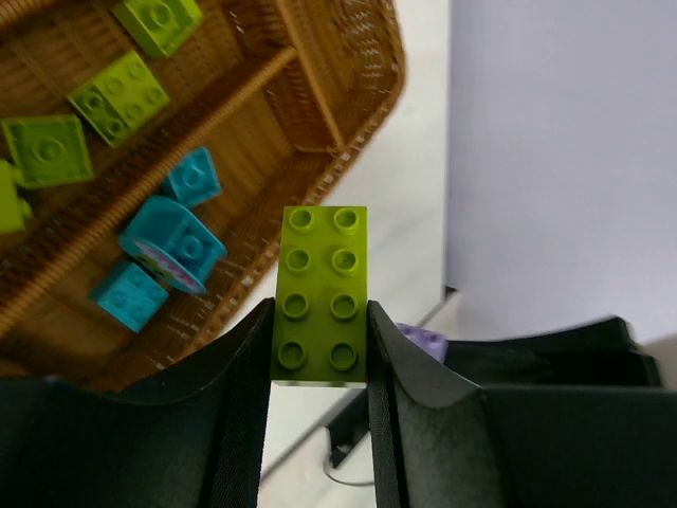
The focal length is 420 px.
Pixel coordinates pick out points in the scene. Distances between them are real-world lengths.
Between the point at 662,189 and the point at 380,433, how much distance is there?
61.3 cm

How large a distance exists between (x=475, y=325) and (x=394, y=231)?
336mm

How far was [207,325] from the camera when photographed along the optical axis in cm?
26.6

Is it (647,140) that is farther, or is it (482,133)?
(482,133)

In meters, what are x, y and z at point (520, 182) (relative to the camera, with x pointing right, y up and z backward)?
(0.282, 0.114, -0.633)

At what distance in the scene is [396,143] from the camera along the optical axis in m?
0.520

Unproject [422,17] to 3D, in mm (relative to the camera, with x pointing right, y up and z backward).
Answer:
(106, 296, -508)

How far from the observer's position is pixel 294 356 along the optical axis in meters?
0.131

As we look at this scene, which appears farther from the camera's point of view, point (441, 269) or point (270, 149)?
point (441, 269)

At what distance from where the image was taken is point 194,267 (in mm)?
264

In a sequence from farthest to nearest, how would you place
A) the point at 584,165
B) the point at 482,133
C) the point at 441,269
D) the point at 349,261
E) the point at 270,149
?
the point at 441,269, the point at 482,133, the point at 584,165, the point at 270,149, the point at 349,261

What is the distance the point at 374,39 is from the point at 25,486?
0.411m

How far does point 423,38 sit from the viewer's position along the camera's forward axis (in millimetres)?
520

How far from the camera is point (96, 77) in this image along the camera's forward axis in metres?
0.219

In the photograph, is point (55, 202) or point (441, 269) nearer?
point (55, 202)

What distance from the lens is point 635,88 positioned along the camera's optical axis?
50.9cm

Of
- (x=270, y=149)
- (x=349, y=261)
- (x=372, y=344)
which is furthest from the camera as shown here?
(x=270, y=149)

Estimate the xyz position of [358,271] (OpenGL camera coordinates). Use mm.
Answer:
(7, -5, -145)

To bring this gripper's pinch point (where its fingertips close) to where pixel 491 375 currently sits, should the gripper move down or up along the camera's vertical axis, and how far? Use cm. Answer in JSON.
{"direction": "down", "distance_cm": 6.1}

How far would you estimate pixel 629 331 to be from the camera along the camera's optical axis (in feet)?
0.772

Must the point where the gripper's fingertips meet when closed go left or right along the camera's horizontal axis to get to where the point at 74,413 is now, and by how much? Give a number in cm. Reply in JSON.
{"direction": "left", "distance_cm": 1.9}

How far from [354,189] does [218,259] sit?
0.212 m

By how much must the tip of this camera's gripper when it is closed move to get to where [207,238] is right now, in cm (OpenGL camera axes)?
(-7.7, 2.9, -11.8)

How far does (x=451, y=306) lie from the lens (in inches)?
30.11

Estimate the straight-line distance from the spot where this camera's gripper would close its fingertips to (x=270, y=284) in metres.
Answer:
0.246

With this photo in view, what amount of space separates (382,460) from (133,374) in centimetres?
21.8
